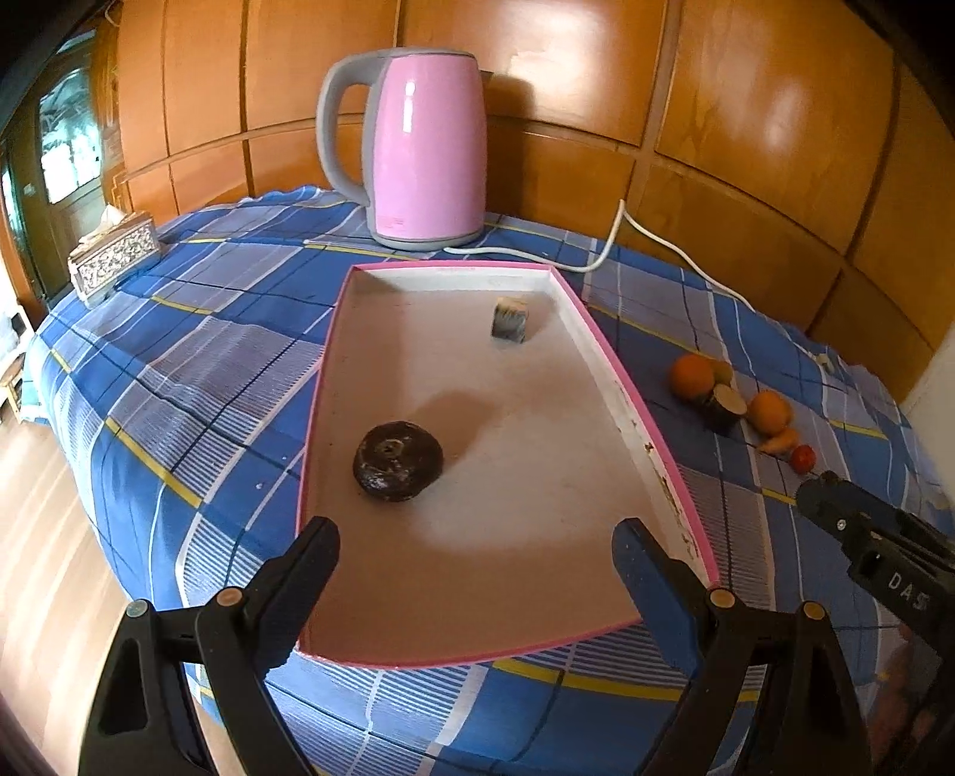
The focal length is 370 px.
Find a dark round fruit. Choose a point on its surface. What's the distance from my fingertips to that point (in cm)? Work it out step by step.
Where the fingertips would meet: pixel (473, 511), depth ≈ 13.1 cm
Dark round fruit: pixel (398, 459), depth ≈ 17.1 cm
Forward = object depth - fingertip depth = 17.1 - 13.1 = 4.0 cm
Right of the fingertips ≈ -3.6 cm
Down from the fingertips ≈ -1.4 cm
Distance = √(forward² + right² + down²) = √(4.0² + (-3.6)² + (-1.4)²) = 5.6 cm
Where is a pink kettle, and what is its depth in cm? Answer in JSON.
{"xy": [427, 146], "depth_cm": 29.6}
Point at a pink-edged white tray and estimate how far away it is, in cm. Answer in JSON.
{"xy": [572, 298], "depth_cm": 29.0}
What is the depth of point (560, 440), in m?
0.216
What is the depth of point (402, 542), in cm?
16.7
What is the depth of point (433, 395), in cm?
23.2
